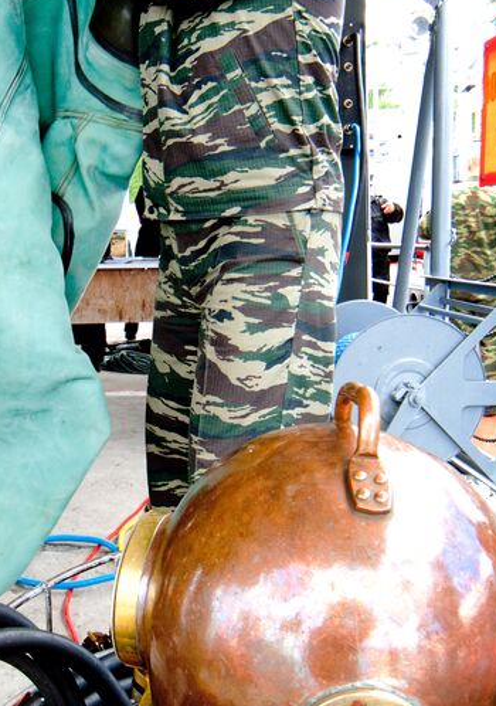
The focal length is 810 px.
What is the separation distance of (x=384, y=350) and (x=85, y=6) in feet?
5.33

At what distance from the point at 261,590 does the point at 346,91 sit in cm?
356

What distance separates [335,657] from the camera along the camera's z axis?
63 cm

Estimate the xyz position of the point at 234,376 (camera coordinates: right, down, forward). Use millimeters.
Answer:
(-22, 35, 1335)

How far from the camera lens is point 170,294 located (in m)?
1.50

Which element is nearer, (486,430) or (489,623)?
(489,623)

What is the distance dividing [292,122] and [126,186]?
17.1 inches

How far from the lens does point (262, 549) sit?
2.16 ft

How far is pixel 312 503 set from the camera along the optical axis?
66 cm

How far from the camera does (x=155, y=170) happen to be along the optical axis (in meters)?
1.46

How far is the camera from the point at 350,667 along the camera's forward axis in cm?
63

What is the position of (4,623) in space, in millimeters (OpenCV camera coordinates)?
(-251, 274, 870)

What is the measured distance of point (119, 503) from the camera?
331 centimetres

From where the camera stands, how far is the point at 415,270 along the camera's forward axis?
990 cm

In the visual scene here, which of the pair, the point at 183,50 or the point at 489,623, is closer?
the point at 489,623

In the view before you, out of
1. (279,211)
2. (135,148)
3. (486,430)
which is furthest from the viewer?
(486,430)

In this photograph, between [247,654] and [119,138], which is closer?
[247,654]

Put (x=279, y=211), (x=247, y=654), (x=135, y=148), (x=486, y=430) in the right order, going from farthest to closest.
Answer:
(x=486, y=430)
(x=135, y=148)
(x=279, y=211)
(x=247, y=654)

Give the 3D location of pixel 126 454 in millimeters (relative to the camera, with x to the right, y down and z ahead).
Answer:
(-576, 468, 3910)

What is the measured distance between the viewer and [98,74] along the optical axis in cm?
155

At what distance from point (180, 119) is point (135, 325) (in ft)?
20.7

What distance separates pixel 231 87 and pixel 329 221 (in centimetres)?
29

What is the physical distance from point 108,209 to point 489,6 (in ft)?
120
